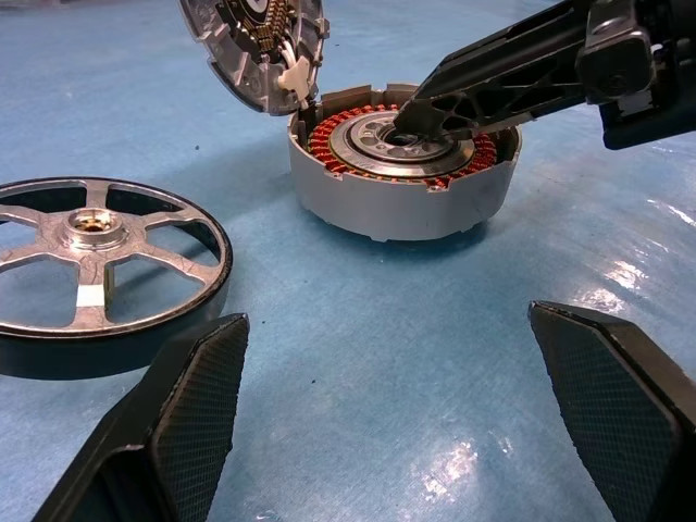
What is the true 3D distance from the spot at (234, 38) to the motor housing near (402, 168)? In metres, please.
about 0.075 m
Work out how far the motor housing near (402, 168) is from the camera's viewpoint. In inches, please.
about 6.3 in
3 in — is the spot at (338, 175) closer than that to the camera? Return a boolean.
false
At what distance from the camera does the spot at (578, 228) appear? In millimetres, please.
about 189 mm
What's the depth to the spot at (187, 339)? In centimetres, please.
about 8.2 cm
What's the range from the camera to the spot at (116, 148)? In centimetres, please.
about 21.9 cm
